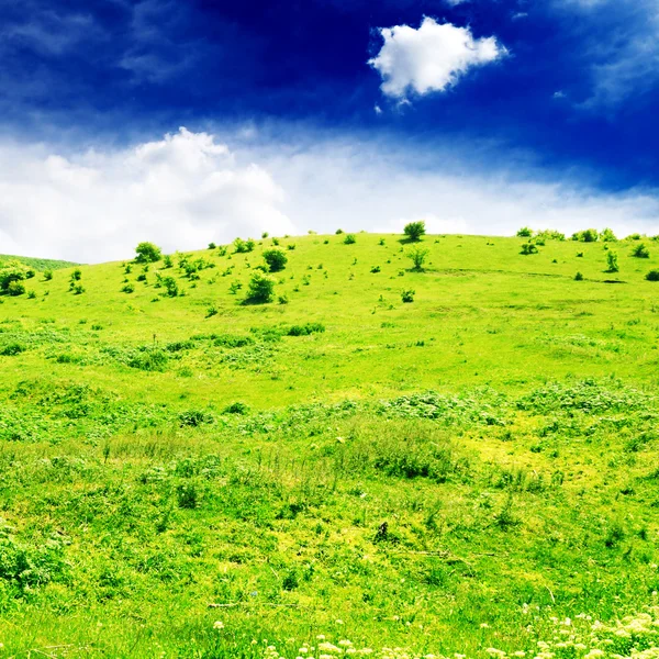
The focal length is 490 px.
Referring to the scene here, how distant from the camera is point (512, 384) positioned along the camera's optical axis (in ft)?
92.6

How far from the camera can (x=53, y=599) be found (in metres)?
9.59

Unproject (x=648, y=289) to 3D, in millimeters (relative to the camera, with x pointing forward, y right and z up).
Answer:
(52344, 33938, 4264)

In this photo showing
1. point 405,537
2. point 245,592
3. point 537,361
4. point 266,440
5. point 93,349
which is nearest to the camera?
point 245,592

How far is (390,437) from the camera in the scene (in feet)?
64.6

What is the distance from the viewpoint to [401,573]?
1166 centimetres

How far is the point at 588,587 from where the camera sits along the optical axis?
35.8 feet

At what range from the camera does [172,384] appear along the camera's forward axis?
32219 mm

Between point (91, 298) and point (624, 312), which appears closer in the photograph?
point (624, 312)

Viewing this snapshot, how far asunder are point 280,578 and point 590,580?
23.2 feet

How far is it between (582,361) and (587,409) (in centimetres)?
935

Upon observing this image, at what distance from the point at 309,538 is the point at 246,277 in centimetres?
5806

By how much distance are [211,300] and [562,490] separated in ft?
164

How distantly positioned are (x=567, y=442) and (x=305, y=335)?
27.0 m

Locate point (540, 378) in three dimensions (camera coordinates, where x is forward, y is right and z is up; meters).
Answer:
(28.70, 12.33, -2.85)

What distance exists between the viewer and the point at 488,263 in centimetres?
6894

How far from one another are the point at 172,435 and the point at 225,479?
6870 mm

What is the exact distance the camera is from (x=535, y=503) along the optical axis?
591 inches

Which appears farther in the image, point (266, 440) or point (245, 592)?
point (266, 440)

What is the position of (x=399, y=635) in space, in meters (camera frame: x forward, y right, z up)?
(8.98, 1.27, -5.58)

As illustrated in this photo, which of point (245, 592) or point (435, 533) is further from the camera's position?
point (435, 533)

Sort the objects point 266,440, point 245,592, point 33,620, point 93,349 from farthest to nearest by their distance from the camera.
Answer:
1. point 93,349
2. point 266,440
3. point 245,592
4. point 33,620

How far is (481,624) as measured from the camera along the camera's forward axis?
8789 millimetres
